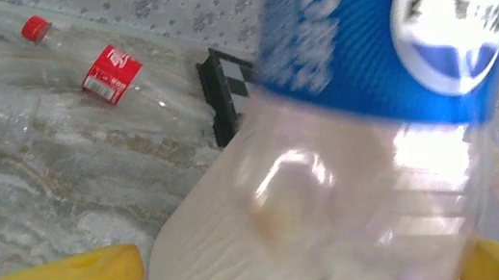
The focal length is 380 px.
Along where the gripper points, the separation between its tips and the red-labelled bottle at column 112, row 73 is 35.8 centimeters.
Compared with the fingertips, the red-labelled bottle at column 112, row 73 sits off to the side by 22.2 centimeters to the left.
